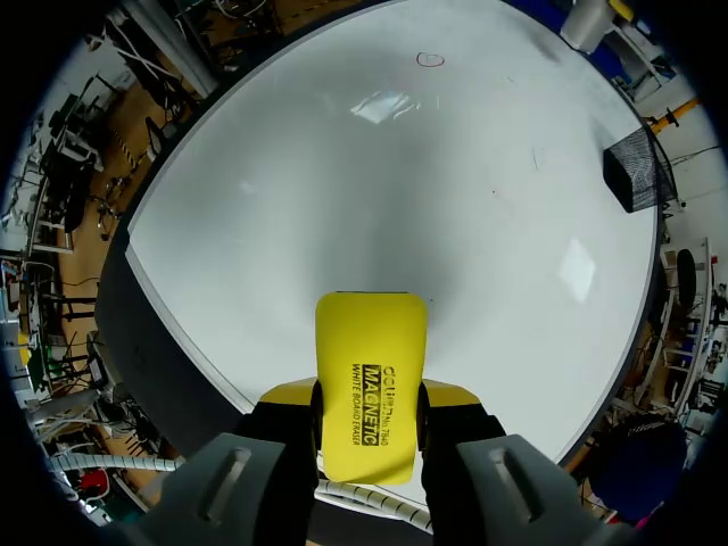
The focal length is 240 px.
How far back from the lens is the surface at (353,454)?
Depth: 8.8 centimetres.

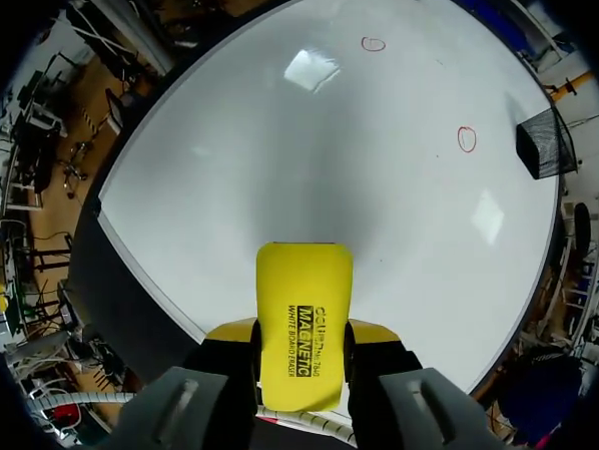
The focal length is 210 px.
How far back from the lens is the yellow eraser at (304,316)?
Depth: 8.9 centimetres.

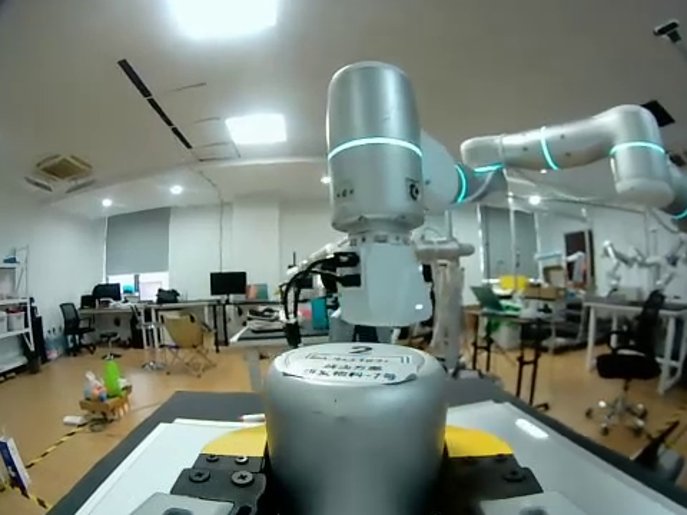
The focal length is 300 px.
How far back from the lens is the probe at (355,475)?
Depth: 5.8 centimetres.

